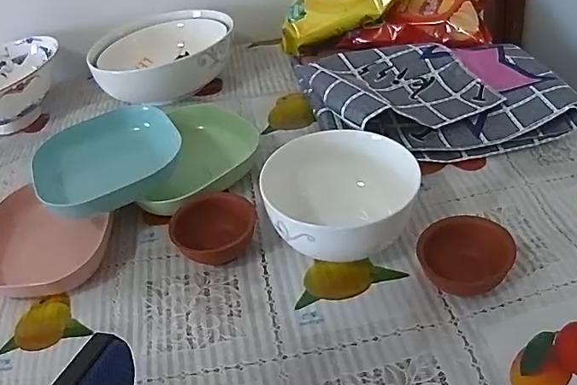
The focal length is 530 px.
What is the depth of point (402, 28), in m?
0.660
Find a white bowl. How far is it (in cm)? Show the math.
Location: (336, 191)
Endpoints: (261, 195), (415, 195)
Size in pixels = 415 − 261 = 154 px
Physical size ≈ 11.8 cm
Distance from the camera = focal length × physical size / size in pixels = 530 × 11.8 / 154 = 40.6 cm
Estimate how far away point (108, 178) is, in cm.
45.5
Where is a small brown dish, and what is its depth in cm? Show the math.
Location: (464, 253)
Endpoints: (416, 256), (515, 256)
Size in pixels = 515 − 416 = 99 px
Physical size ≈ 7.3 cm
Distance from the camera = focal length × physical size / size in pixels = 530 × 7.3 / 99 = 39.1 cm
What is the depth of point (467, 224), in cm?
40.0
